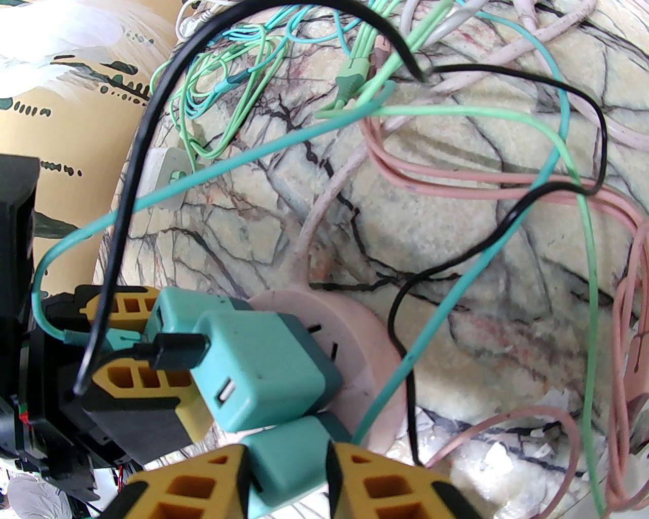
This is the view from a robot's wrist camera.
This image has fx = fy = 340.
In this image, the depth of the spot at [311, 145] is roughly one hundred ninety-four millimetres.
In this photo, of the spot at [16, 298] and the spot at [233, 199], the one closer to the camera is the spot at [16, 298].
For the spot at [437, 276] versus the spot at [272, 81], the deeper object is the spot at [272, 81].
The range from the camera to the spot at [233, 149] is two hundred forty-nine millimetres.
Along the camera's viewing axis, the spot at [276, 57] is two hundred thirty-two millimetres out.
